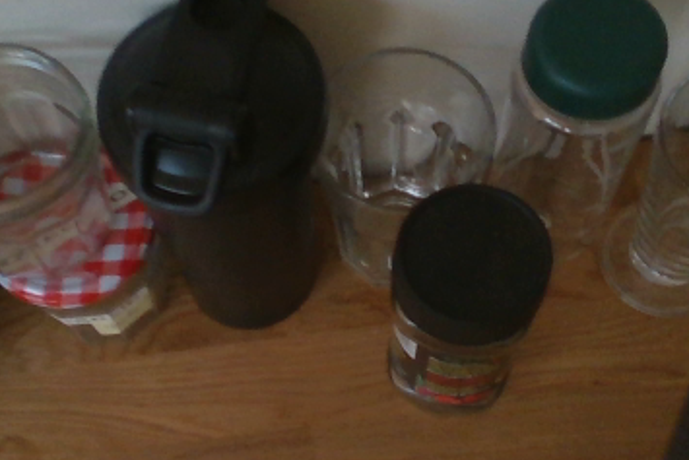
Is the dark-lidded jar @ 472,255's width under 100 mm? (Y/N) Y.
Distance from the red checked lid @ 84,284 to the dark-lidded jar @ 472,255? A string stretched from the dark-lidded jar @ 472,255 to the red checked lid @ 84,284 would measure 187 mm.
